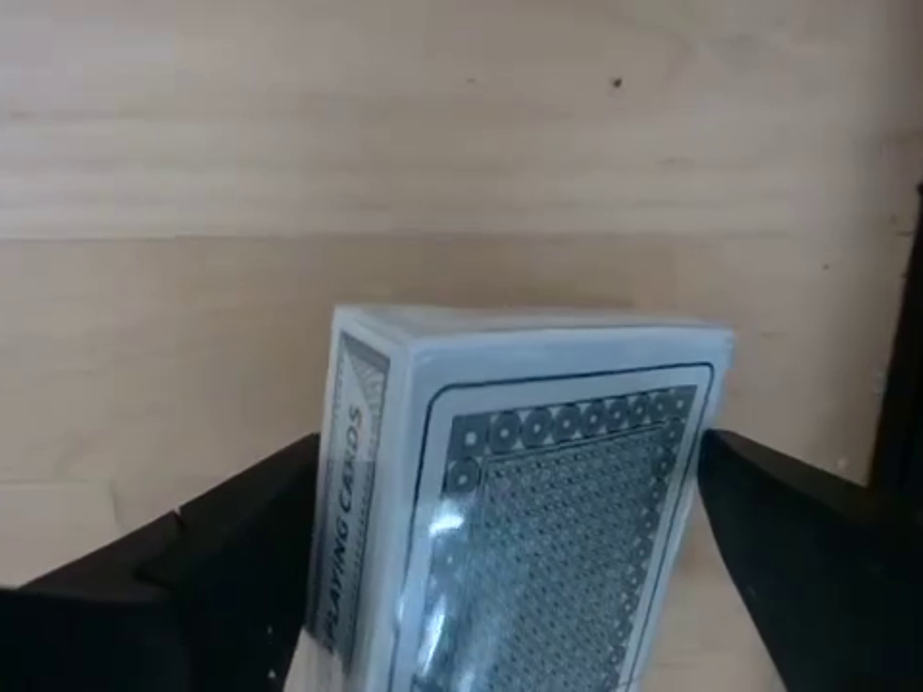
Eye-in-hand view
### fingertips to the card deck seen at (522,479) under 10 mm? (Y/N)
N

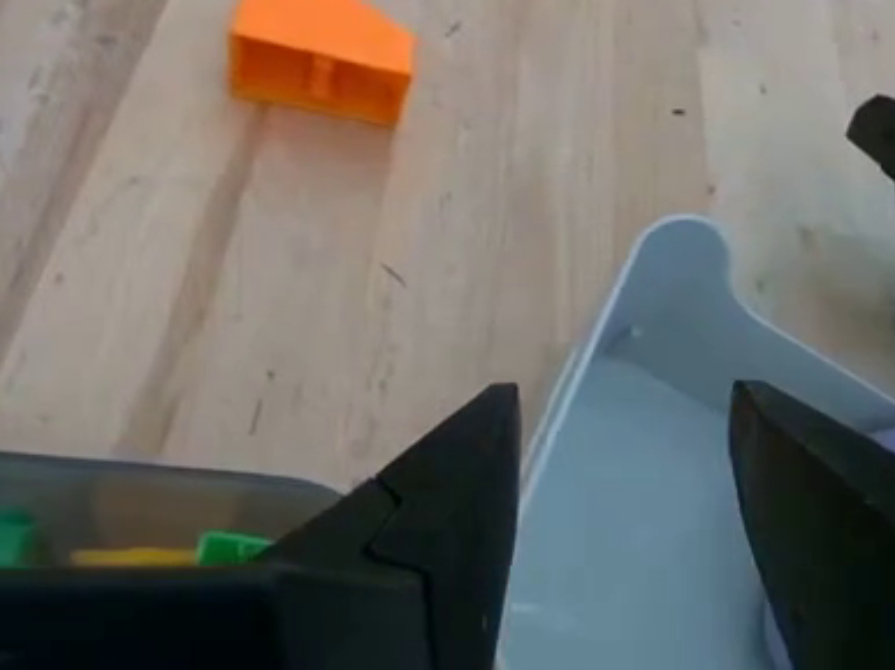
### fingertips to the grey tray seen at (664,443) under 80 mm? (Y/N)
N

